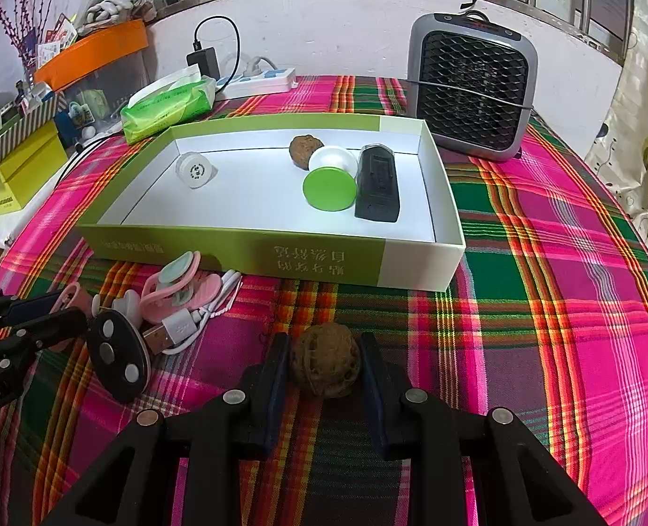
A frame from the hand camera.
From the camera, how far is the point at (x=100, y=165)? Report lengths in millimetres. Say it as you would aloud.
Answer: Two hundred eighty-eight millimetres
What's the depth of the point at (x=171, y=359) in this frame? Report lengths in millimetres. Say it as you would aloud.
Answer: One hundred twenty-five millimetres
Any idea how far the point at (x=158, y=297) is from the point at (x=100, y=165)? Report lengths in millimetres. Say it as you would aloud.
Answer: Three hundred fifteen millimetres
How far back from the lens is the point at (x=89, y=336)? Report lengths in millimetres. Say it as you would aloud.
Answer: One hundred eleven millimetres
